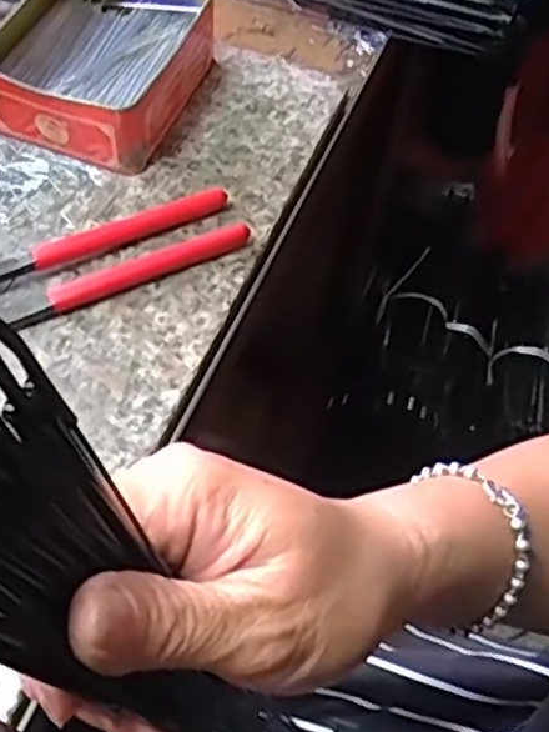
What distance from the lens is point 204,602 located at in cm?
19.0

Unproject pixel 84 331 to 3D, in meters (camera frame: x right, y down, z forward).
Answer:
(-0.093, -0.017, 0.396)

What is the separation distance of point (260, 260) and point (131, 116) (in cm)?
10.1

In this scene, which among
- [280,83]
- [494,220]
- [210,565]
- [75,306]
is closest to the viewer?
[210,565]

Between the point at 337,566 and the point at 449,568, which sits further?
the point at 449,568

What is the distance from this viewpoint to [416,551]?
0.244m

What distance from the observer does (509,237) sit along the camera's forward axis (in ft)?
5.065

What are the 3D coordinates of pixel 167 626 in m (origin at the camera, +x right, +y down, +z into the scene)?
(-0.023, 0.056, 0.183)

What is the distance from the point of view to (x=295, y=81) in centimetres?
48.9

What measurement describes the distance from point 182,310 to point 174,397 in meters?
0.049

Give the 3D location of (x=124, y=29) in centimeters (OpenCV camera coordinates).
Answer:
(-9.0, -20.1, 47.3)

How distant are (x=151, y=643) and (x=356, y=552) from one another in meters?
0.068

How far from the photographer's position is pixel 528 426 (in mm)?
1041

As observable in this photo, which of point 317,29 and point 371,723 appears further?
point 317,29

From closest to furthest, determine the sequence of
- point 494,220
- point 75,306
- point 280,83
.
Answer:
point 75,306, point 280,83, point 494,220

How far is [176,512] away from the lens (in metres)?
0.202

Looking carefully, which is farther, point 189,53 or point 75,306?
point 189,53

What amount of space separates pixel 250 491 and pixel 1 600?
0.068 metres

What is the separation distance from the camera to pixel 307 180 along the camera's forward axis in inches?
18.28

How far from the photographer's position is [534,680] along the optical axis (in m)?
0.429

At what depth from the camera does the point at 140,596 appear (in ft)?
0.593

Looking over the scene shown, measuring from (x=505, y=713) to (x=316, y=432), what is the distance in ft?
2.114

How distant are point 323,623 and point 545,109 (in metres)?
1.221
